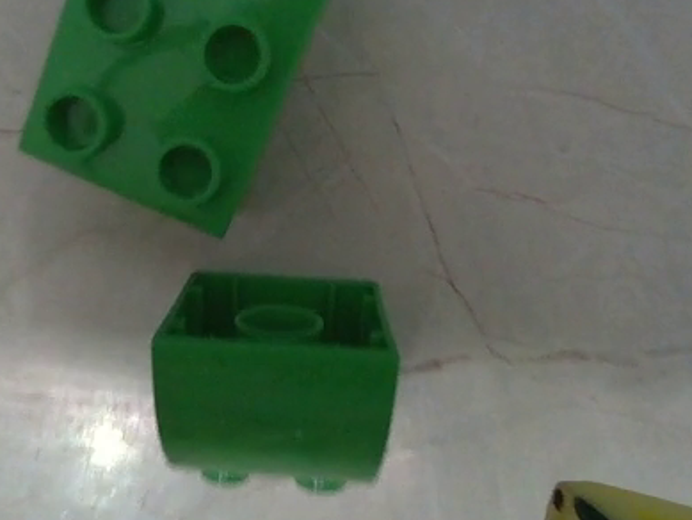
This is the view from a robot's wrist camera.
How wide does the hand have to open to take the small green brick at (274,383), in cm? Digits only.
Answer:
3.1
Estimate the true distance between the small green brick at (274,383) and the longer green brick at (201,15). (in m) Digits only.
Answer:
0.048
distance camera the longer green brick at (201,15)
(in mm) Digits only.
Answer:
90
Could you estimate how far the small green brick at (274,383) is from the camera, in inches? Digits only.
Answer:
3.5
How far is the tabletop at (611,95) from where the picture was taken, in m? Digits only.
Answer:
0.105
